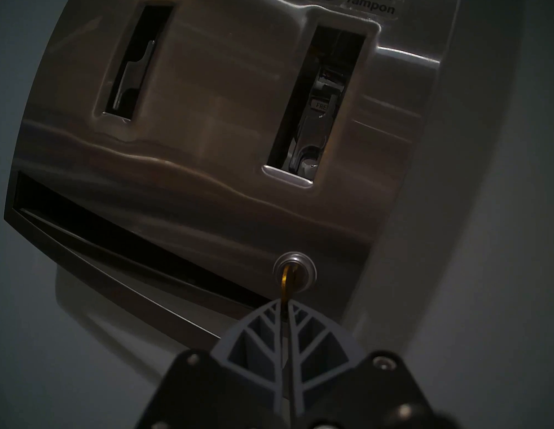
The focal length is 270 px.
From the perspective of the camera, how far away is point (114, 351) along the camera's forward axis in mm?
260

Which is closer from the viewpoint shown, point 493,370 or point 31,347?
point 493,370

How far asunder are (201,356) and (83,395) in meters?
0.32

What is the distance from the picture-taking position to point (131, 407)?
258 mm

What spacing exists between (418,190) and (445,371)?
0.18 metres

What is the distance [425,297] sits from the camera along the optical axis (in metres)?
0.23

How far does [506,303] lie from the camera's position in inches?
8.75

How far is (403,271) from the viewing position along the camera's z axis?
0.766 feet

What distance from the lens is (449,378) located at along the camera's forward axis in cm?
22.7

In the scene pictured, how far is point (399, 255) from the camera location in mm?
234

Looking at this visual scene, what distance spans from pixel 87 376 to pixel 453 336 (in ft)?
1.29

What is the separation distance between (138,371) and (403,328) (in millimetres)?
275

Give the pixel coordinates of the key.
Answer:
[285, 284]

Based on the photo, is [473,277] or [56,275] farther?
[56,275]

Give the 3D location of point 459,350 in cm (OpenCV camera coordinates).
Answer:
(17.8, 13.2, 22.7)

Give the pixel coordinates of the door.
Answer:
(206, 122)

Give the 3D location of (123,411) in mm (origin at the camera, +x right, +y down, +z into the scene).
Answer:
(-177, 221, 258)

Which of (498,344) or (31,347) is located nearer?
(498,344)

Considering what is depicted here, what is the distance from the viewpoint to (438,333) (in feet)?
0.75
